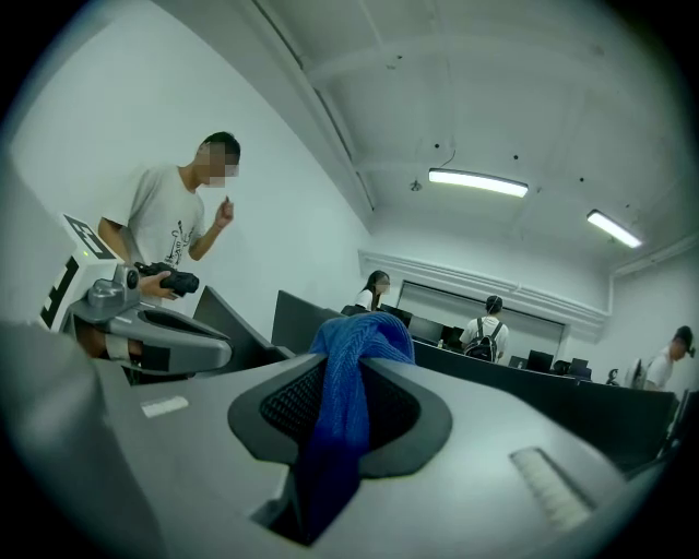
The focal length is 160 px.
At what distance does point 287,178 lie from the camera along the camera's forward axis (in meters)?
1.42

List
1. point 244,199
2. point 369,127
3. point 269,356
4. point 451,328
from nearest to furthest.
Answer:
point 269,356 < point 244,199 < point 369,127 < point 451,328

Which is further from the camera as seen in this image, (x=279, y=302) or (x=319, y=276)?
(x=319, y=276)

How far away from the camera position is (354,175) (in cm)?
265.6

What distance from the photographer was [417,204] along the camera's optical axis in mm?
3032

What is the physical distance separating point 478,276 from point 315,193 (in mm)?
2645

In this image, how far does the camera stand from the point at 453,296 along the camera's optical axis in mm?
2751

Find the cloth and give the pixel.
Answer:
(347,377)

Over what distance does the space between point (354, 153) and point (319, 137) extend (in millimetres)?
752

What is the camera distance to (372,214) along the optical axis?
3.59 m

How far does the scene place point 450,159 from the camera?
1753 millimetres

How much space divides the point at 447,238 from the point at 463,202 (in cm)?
71.5

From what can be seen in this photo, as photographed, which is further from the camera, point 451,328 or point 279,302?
point 451,328

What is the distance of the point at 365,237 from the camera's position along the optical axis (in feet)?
10.76

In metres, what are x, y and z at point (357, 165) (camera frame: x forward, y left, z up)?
(2.472, -0.160, 1.838)

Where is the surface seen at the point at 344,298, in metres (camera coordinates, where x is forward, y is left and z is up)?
(2.962, 0.065, -0.433)

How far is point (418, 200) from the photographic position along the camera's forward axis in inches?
114.29

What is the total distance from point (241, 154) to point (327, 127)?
4.892 feet
